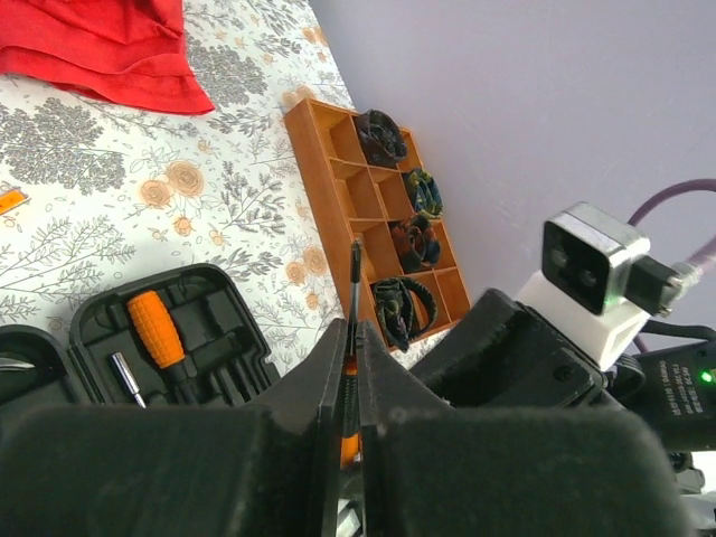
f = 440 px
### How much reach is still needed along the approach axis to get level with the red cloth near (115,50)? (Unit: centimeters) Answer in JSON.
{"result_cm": 35.5}

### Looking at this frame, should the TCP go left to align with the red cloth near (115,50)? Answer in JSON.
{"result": true}

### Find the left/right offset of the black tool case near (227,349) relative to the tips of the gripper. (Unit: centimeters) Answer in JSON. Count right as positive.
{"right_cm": -12.2}

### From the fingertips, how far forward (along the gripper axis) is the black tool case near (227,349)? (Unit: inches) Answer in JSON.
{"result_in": 5.1}

